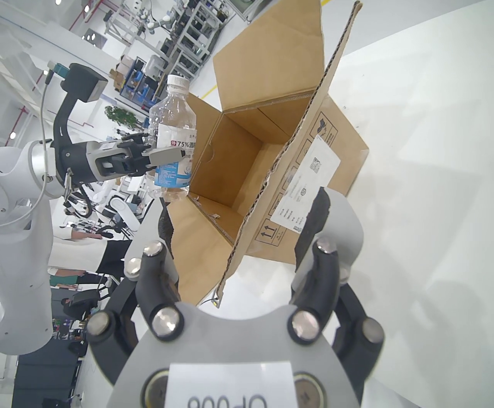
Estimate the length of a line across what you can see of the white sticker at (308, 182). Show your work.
Real span: about 12.0 cm
Endpoints: (284, 227), (329, 147)
Span in pixels = sqrt((329 - 284)^2 + (227 - 147)^2) = 92 px
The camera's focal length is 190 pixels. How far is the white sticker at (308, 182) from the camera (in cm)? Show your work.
Depth = focal length * real span / span in pixels = 190 * 12.0 / 92 = 24.8 cm
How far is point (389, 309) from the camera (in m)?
0.222
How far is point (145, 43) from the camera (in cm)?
467.0
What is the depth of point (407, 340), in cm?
19.7
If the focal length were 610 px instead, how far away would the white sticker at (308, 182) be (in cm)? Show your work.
Depth = focal length * real span / span in pixels = 610 * 12.0 / 92 = 79.6 cm
